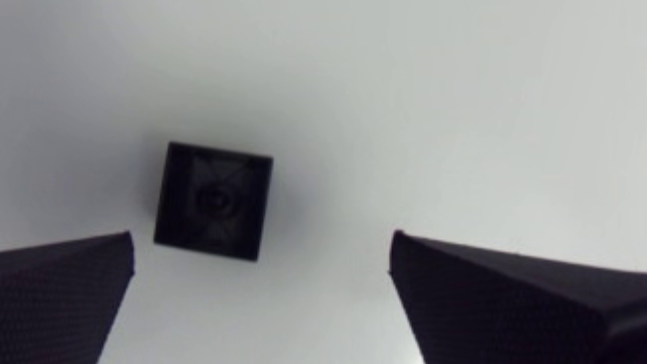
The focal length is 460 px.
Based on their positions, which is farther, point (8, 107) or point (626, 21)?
point (626, 21)

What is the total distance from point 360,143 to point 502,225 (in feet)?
0.20

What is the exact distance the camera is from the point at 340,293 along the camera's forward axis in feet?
0.51

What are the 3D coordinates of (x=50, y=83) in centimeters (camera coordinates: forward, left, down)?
(14.6, 10.2, -3.5)

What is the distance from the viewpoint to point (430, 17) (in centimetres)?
16.1

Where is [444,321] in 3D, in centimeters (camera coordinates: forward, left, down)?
(8.9, -2.5, 2.9)

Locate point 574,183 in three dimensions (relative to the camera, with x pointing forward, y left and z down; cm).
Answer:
(16.6, -10.2, 0.3)

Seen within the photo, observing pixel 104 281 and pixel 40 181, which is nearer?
pixel 104 281

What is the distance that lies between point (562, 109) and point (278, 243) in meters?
0.12

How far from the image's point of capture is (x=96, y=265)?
3.37 inches

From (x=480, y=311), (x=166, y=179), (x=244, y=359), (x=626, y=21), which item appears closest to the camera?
(x=480, y=311)

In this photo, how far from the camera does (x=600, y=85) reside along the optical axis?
0.17 metres

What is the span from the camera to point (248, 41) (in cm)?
15.4

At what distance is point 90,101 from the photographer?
0.485 ft

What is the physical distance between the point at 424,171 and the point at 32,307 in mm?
130

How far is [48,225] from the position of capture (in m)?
0.14

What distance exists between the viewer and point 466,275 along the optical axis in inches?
3.16

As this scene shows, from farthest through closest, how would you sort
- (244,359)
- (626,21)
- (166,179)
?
(626,21) > (244,359) > (166,179)

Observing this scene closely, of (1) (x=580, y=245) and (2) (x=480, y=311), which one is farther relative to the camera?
(1) (x=580, y=245)

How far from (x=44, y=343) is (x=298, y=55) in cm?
12.4

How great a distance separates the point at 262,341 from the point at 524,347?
0.352 feet

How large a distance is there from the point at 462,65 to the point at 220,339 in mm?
132

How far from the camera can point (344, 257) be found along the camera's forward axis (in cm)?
15.5
